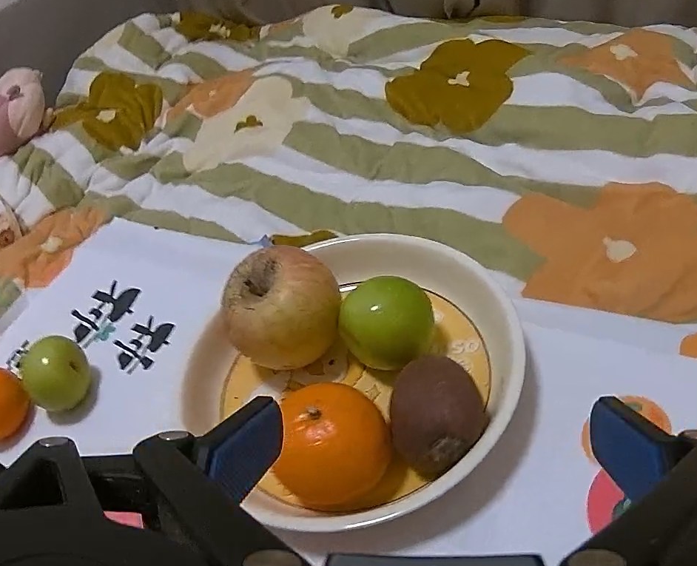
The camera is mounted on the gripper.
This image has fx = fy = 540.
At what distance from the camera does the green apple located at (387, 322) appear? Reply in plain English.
The distance between the camera and the green apple located at (387, 322) comes out to 291mm.
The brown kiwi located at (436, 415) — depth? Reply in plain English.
In camera coordinates, the brown kiwi located at (436, 415) has a depth of 247mm.
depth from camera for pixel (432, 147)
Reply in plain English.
The estimated depth of pixel (432, 147) from the camera is 811mm.
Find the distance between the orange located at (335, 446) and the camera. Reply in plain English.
In camera coordinates, the orange located at (335, 446) has a depth of 244mm.
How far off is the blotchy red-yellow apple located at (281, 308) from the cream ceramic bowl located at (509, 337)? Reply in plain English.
Between the cream ceramic bowl located at (509, 337) and the blotchy red-yellow apple located at (281, 308), the distance is 123mm.
